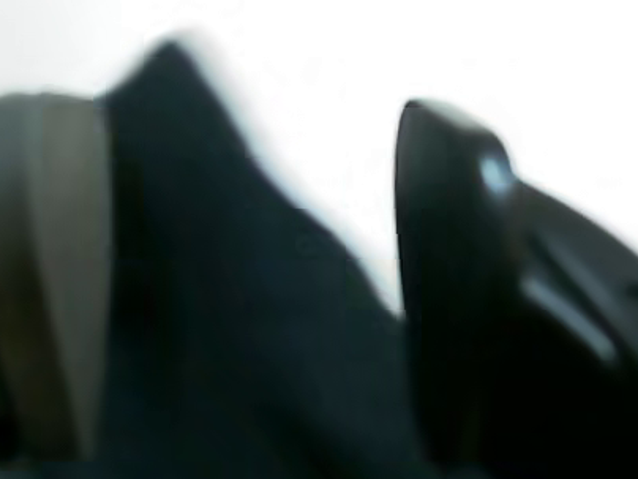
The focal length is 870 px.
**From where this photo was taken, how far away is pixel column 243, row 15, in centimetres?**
Its depth is about 26.8 cm.

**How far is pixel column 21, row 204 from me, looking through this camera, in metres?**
Close to 0.082 m.

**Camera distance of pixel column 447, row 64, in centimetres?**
Looks like 26.5 cm.

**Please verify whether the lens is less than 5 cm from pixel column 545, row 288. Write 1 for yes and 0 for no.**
0

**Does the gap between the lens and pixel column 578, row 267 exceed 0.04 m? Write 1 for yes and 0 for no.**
1

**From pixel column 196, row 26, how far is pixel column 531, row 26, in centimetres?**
I get 10.3 cm.

